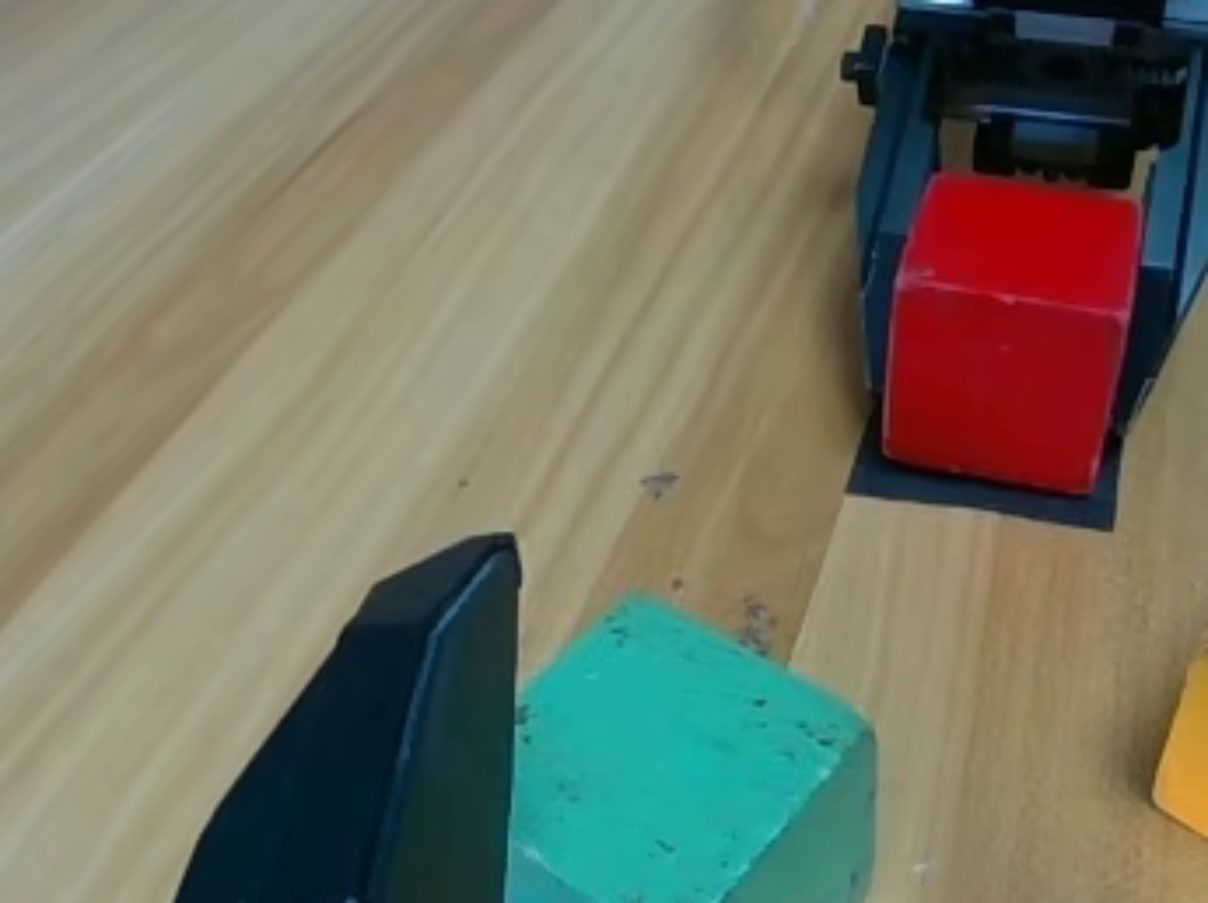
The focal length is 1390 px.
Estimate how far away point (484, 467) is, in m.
0.268
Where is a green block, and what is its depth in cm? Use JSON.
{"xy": [695, 789], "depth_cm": 16.5}
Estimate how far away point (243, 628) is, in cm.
23.9
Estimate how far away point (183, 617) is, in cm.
24.1
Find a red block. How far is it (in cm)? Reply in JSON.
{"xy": [1013, 292], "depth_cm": 22.9}
